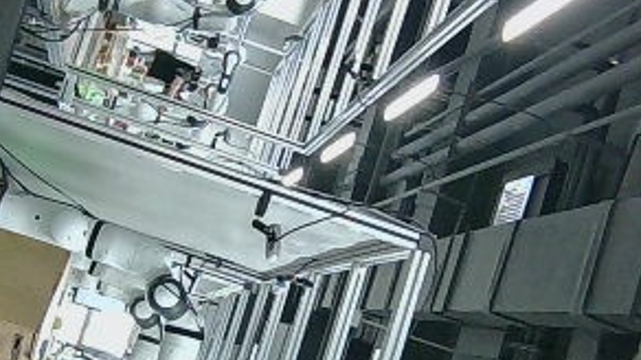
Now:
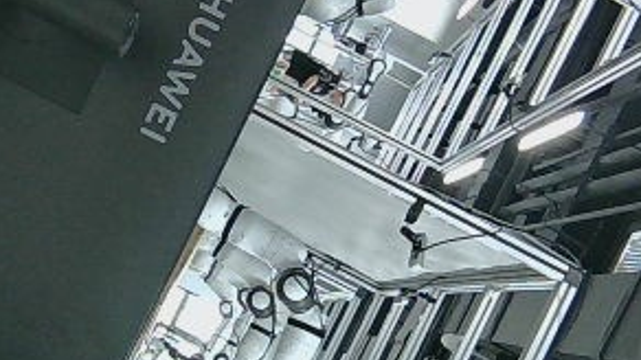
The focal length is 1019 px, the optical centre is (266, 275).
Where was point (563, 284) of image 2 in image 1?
[416, 251]
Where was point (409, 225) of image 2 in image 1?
[259, 218]
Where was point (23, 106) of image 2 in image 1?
out of view
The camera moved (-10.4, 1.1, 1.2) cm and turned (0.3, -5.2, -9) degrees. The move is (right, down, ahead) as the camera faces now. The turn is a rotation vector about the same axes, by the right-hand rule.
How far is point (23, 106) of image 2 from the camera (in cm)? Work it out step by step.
Match in image 1: out of view, so can't triangulate
Estimated depth ≈ 67.8 cm
